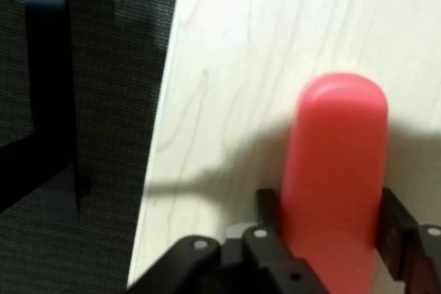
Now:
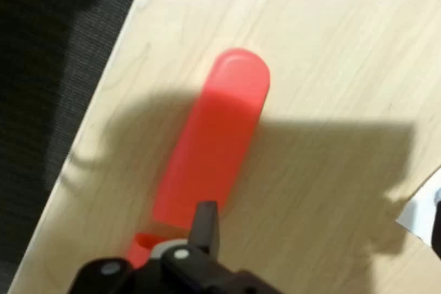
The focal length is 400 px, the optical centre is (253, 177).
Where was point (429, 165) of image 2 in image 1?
out of view
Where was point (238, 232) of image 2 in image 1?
out of view
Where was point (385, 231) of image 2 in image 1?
out of view
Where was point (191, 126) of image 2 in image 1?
[288, 171]
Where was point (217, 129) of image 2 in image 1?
[328, 167]
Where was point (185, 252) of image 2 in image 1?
on the gripper
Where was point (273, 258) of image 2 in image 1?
out of view
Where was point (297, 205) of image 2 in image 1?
out of view
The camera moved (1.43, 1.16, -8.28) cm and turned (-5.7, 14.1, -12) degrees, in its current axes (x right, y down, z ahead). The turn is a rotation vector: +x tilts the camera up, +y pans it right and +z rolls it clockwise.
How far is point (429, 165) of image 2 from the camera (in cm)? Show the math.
In image 1: out of view, so can't triangulate
Estimated depth ≈ 29.0 cm
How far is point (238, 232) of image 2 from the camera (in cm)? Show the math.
In image 1: out of view, so can't triangulate
Estimated depth ≈ 28.9 cm
